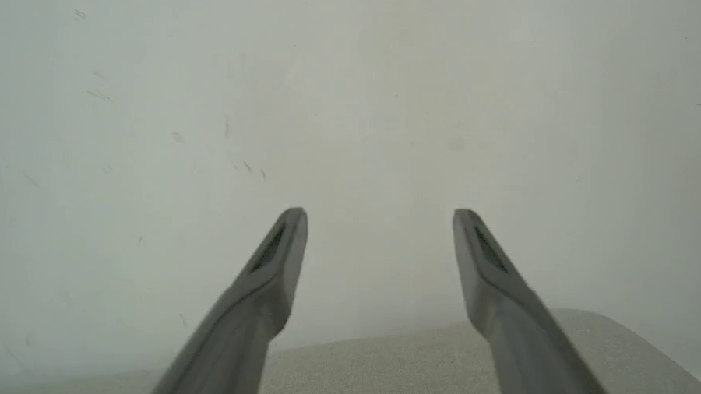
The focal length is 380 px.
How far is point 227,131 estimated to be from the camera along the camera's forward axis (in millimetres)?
488

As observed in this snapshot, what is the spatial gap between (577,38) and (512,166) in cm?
17.9

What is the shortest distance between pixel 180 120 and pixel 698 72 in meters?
0.678

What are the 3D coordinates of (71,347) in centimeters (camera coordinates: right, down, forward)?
(-40.0, 21.6, 58.5)

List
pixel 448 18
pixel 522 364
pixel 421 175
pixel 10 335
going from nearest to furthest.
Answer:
pixel 522 364 → pixel 448 18 → pixel 421 175 → pixel 10 335

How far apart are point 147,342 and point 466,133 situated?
534 mm

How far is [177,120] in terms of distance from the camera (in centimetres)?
48.5

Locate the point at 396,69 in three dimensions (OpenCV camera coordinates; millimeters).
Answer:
(55, -157, 462)

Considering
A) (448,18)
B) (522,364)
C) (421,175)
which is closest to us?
(522,364)

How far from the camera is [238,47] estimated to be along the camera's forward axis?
45.7 cm

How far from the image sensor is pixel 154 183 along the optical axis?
0.510m

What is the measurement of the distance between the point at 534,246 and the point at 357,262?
25.4 centimetres

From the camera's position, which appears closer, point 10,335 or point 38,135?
point 38,135

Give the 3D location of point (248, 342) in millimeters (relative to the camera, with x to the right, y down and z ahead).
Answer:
(-20, 29, 79)

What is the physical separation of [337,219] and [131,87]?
300mm

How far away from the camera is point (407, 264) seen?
54.7cm

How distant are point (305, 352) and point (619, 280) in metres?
0.469

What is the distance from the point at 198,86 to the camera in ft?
1.547

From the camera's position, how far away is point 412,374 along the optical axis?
0.383 metres

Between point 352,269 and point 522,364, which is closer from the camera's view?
point 522,364

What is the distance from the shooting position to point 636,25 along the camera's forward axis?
0.440 metres

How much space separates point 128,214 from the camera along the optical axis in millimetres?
523

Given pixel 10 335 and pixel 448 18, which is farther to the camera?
pixel 10 335
